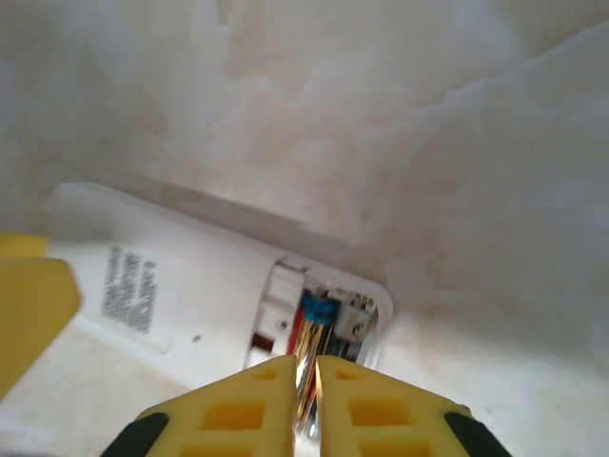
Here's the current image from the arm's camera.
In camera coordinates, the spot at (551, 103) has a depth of 0.096 meters.
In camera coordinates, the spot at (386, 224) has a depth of 0.113 meters.
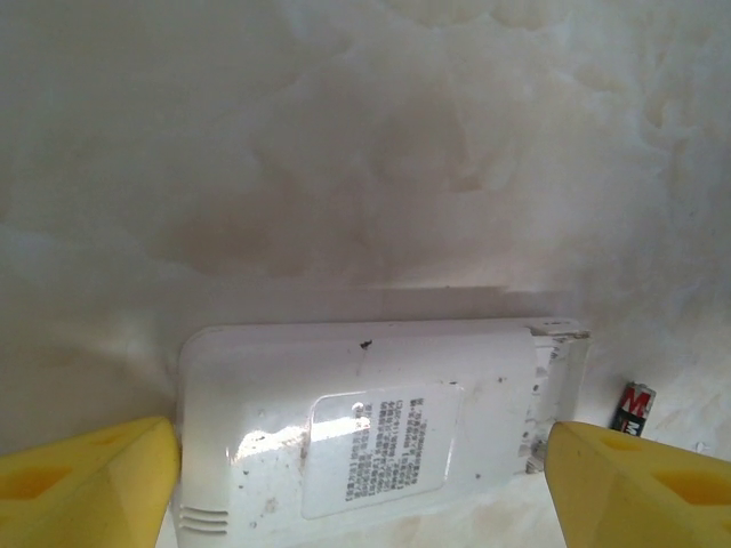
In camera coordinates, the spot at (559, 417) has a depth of 0.149 meters.
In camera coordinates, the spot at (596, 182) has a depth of 0.150 meters.
